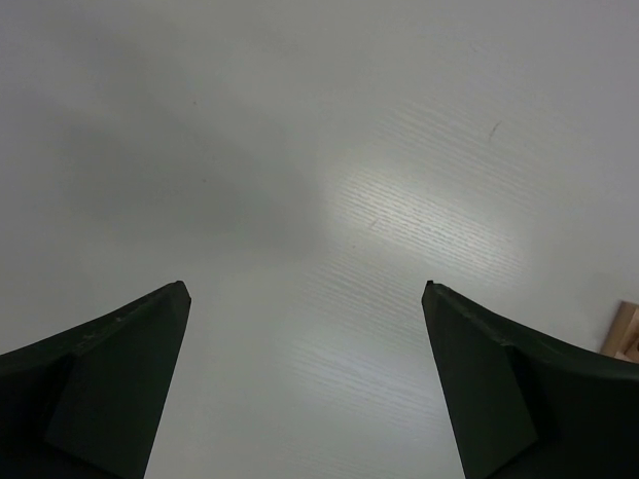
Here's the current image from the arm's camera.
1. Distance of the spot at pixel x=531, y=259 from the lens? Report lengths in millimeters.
320
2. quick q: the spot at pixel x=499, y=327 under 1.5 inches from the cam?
nope
